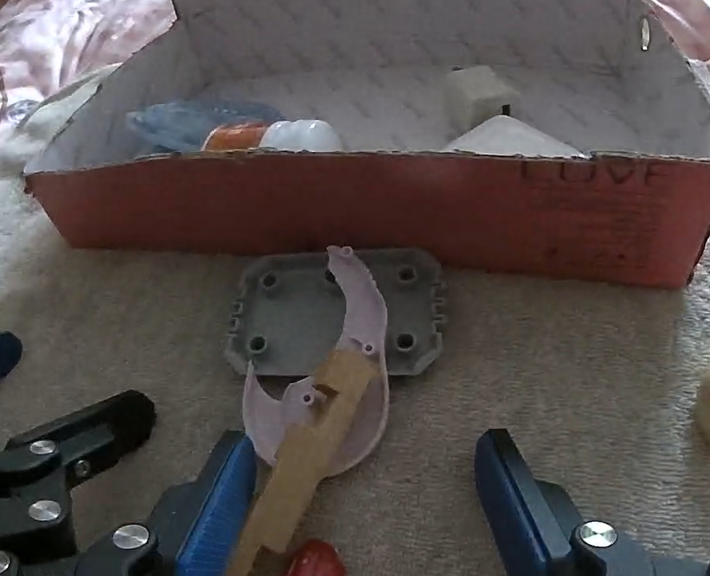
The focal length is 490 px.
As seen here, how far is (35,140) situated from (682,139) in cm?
40.0

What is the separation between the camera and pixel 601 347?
0.444 ft

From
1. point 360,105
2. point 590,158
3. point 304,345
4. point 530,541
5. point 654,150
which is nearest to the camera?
point 530,541

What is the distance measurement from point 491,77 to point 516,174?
9.7 cm

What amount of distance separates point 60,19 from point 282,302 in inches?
25.14

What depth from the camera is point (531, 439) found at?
0.122 m

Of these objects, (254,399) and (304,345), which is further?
(304,345)

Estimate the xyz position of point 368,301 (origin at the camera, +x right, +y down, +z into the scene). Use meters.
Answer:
(0.004, 0.004, 0.145)

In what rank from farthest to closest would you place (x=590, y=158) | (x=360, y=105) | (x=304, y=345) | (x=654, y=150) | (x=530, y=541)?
(x=360, y=105)
(x=654, y=150)
(x=304, y=345)
(x=590, y=158)
(x=530, y=541)

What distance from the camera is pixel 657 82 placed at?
0.182 meters

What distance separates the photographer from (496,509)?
9.2cm

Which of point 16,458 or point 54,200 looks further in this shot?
point 54,200

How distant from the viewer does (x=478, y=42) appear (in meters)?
0.254

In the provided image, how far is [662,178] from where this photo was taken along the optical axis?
0.375 feet

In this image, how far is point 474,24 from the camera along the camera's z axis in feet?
0.803

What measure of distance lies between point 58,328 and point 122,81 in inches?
5.83

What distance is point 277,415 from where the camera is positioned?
118mm

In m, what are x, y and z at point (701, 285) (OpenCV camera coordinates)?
(0.120, -0.003, 0.142)

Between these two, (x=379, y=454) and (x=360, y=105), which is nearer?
(x=379, y=454)

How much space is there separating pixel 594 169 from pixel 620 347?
55 mm

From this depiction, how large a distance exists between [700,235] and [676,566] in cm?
10.4

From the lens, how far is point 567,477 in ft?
0.370

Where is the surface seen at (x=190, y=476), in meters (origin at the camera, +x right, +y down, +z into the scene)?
(-0.049, 0.055, 0.132)
